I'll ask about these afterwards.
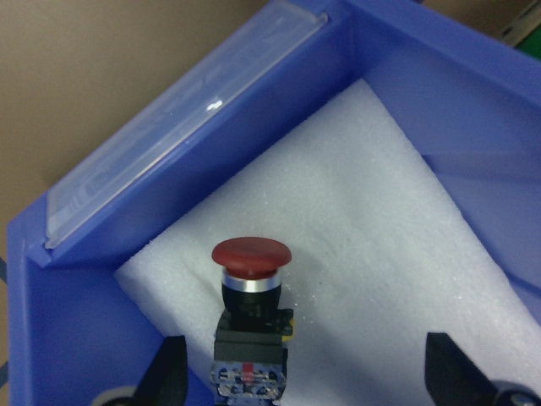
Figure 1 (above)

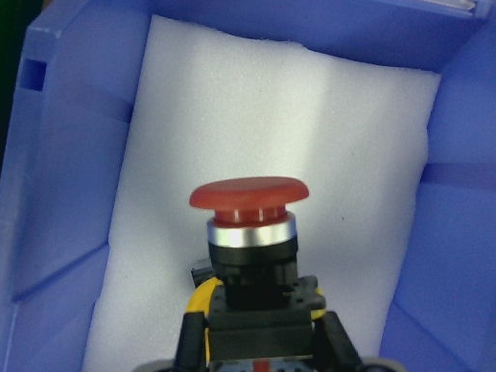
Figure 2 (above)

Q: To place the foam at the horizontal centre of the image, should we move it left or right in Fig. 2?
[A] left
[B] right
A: A
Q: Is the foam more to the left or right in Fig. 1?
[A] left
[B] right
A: B
